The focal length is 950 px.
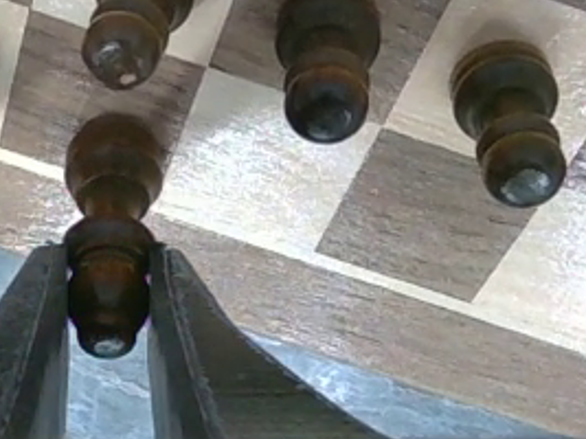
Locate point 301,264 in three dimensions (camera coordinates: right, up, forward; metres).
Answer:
(0.001, -0.008, 0.181)

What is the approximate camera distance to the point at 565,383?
0.197m

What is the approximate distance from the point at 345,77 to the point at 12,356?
5.8cm

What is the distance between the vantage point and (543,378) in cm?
19.7

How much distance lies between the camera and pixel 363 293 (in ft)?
0.605

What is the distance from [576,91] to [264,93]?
0.158 feet

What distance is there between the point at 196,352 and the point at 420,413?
0.151m

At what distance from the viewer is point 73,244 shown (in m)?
0.139

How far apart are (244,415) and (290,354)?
5.73 inches

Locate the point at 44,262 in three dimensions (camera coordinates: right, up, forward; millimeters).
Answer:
(-35, -6, 131)

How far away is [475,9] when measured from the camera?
14.7cm

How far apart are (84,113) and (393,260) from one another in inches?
2.46

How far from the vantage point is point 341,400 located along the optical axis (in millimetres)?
240

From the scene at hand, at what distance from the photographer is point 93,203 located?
147 mm

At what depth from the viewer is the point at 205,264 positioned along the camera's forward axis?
182 mm

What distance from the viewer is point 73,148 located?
6.18 inches

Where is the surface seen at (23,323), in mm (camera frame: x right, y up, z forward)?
(-31, -12, 107)
